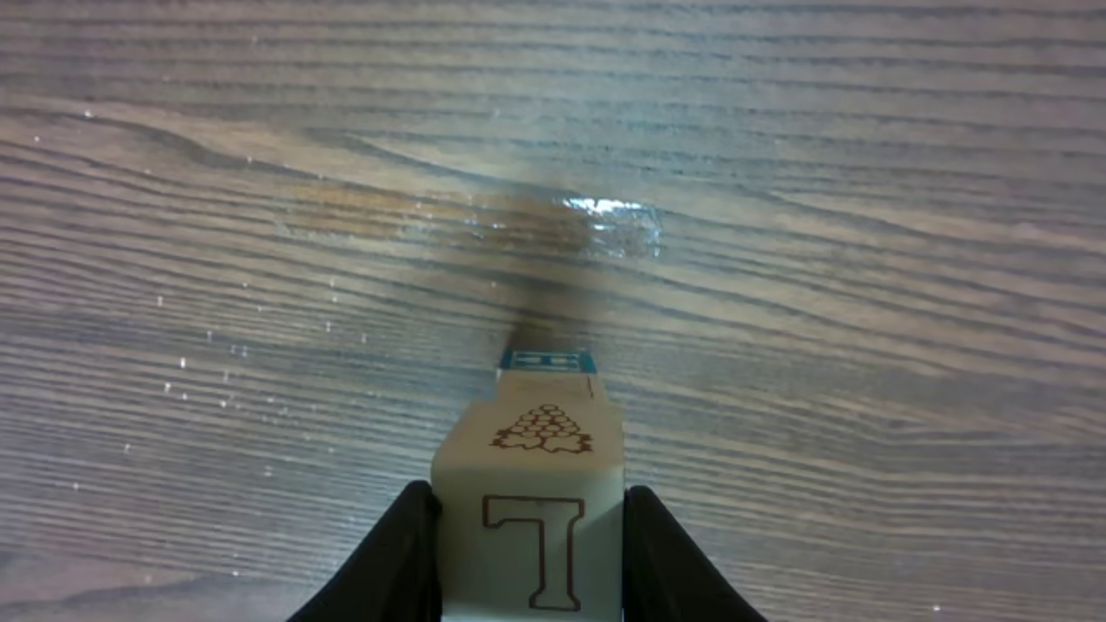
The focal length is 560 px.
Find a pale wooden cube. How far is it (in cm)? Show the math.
Position in the image: (527, 481)
Opposite edges: (442, 503), (620, 505)
Span in pixels = sqrt((620 - 442)^2 + (505 - 503)^2) = 178 px
Real span ≈ 2.7 cm
Depth = focal length * real span / span in pixels = 560 * 2.7 / 178 = 8.5 cm
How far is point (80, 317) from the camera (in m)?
0.20
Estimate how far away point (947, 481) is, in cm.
20.0
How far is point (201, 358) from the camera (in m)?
0.20
